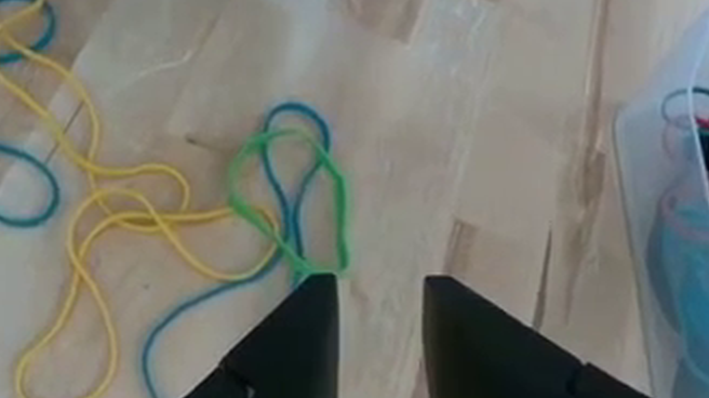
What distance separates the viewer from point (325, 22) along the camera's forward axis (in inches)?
13.19

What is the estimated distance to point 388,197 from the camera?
0.307 metres

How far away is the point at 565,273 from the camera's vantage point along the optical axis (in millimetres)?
315

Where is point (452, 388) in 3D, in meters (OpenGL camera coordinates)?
(0.013, -0.024, -0.092)

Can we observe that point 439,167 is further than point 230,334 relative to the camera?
Yes

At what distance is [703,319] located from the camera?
28.1cm

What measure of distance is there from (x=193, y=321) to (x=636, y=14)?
0.294 m

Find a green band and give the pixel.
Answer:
(292, 184)

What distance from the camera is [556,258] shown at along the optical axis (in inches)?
12.46

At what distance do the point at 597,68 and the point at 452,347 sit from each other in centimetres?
31.4

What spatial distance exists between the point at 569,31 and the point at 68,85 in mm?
252

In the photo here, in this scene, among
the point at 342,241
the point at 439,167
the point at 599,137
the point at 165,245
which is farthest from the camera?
the point at 599,137

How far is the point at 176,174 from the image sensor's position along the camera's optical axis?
0.931 ft

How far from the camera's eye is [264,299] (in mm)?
274

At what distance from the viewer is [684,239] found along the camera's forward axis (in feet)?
0.975

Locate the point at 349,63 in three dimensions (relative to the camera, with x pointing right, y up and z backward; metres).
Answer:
(-0.003, 0.063, -0.329)

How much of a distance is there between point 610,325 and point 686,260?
42 millimetres

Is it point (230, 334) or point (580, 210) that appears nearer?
point (230, 334)
